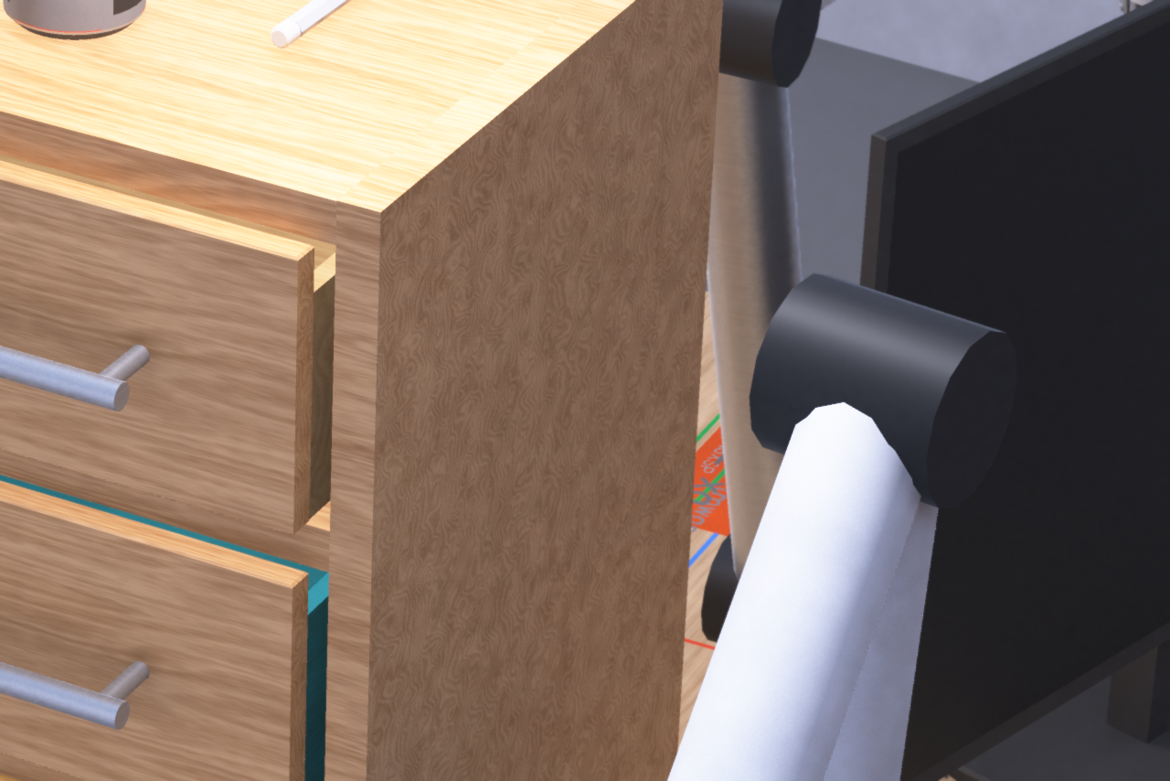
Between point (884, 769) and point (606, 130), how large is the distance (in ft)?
0.967

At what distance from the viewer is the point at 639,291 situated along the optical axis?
80.34 inches

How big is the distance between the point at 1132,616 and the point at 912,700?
6.68 inches

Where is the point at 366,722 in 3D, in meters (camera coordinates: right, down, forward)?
(-0.080, 0.122, 1.903)

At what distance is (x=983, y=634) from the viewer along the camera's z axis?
7.718 ft

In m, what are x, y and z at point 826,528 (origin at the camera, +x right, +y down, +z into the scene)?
(0.081, 0.046, 1.726)

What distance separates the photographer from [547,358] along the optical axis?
1971 mm

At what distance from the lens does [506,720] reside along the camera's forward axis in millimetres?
2028

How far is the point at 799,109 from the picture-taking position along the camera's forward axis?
484.2 centimetres

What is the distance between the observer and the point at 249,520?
187.2 cm

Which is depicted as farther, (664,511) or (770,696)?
(664,511)

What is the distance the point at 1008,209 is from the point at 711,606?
1.000 feet

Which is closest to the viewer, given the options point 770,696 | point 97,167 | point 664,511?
point 770,696

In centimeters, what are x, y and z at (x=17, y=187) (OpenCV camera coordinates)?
(-20.3, -7.2, 185.4)

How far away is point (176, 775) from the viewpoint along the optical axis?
1.941m

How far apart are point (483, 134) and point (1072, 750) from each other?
0.759 metres

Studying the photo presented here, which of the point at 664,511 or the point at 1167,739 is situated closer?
the point at 664,511

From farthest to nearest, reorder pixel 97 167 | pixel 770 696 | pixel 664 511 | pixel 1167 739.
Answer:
pixel 1167 739 > pixel 664 511 > pixel 97 167 > pixel 770 696

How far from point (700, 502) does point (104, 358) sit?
2.946 ft

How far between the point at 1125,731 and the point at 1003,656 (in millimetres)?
184

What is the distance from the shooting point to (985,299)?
88.60 inches

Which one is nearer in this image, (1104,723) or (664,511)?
(664,511)

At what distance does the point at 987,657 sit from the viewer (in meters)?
2.362
